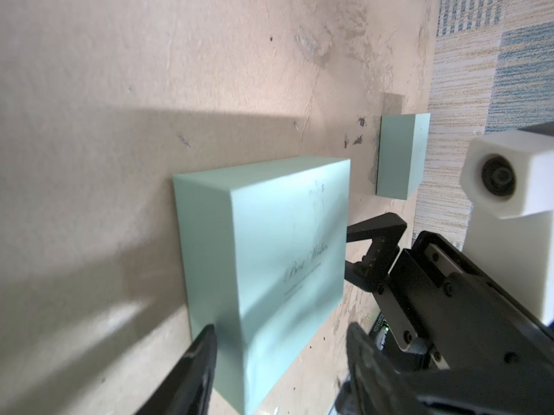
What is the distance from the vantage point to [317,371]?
0.754ft

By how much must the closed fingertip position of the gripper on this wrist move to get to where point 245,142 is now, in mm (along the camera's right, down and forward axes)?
(-19, -79, 20)

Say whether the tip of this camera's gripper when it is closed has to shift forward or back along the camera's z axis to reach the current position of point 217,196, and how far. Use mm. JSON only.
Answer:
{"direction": "back", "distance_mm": 22}

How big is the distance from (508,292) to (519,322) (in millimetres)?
25

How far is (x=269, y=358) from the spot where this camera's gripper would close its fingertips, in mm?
12

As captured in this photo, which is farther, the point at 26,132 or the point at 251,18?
the point at 251,18

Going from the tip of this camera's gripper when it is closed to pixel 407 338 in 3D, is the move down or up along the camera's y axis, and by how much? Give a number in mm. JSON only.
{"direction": "down", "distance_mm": 40}

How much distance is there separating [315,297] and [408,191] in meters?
0.204

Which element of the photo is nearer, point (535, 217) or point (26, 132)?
point (26, 132)

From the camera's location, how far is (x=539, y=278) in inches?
4.50

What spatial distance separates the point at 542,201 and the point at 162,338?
174 millimetres

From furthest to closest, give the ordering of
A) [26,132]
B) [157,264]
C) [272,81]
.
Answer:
1. [272,81]
2. [157,264]
3. [26,132]

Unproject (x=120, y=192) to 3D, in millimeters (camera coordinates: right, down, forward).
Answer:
(-53, -5, 80)

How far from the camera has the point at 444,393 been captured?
0.300ft

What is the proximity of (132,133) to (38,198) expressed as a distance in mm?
30

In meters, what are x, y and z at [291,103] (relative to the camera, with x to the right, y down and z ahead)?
(0.009, -0.059, 0.139)

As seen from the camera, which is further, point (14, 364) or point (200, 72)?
point (200, 72)

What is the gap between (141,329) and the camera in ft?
0.305

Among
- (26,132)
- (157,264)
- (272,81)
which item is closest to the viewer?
(26,132)

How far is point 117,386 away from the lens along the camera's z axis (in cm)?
9.0

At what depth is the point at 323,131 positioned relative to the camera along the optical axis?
0.171 meters

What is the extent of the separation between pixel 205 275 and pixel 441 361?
162mm

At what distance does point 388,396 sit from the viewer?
63 mm

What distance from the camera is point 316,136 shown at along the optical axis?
16.5 centimetres

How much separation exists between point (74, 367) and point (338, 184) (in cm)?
12.4

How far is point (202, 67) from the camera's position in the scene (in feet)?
0.308

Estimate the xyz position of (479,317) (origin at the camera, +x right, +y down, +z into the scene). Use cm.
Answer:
(11.0, 5.6, 12.4)
